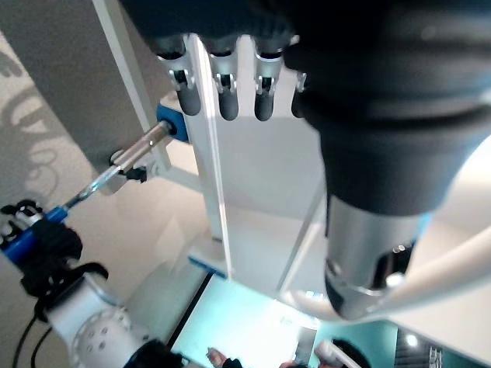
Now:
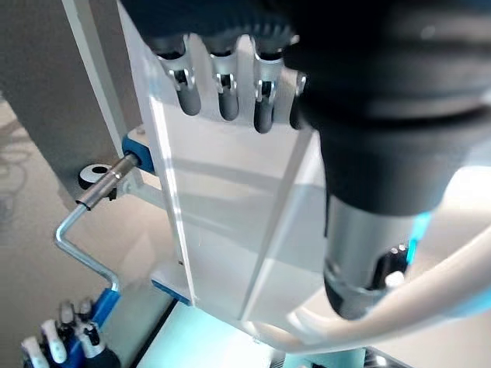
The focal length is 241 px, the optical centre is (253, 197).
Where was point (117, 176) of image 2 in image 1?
[150, 143]
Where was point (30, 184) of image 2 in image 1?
[66, 170]
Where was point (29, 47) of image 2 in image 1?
[54, 31]
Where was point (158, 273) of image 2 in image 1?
[194, 249]
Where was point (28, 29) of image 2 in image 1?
[51, 12]
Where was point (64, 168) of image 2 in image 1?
[96, 154]
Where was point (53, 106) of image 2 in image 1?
[81, 91]
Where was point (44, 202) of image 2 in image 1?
[80, 187]
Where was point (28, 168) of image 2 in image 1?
[63, 153]
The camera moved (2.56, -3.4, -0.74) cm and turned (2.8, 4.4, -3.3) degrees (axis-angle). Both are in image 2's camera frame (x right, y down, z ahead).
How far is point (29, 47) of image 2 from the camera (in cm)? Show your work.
In image 1: (54, 31)
Lens distortion: small
Corrected for the turn = (54, 31) rotated by (-2.8, -4.4, 3.3) degrees = (39, 26)
Parallax in y = 26 - 47 = -21 px
Pixels from centre = 26 - 197 = -171 px
Depth = (focal length * move down - pixels from centre * move ahead) / parallax = (241 * (-3.4) - (-171) * (-0.74)) / (-21) = (-819.4 - 126.54) / (-21) = -945.94 / (-21) = 45.0 cm
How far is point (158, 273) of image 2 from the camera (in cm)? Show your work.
In image 1: (194, 249)
Lens distortion: small
Corrected for the turn = (194, 249) rotated by (-2.8, -4.4, 3.3) degrees = (170, 259)
Parallax in y = 259 - 273 = -14 px
Pixels from centre = 259 - 197 = 62 px
Depth = (focal length * move down - pixels from centre * move ahead) / parallax = (241 * (-3.4) - 62 * (-0.74)) / (-14) = (-819.4 - (-45.88)) / (-14) = -773.52 / (-14) = 55.3 cm
